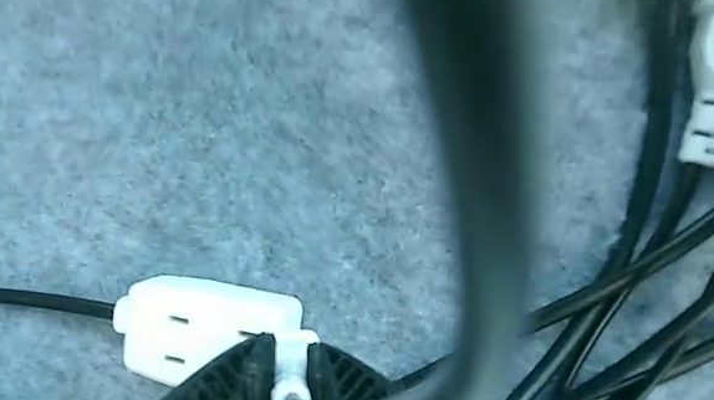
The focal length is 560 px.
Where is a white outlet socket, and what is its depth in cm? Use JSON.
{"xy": [205, 321], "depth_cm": 16.0}
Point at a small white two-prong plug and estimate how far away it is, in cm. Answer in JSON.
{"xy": [289, 391], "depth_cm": 11.8}
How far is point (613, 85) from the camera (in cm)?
14.2
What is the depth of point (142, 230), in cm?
17.7
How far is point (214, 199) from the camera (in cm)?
17.0
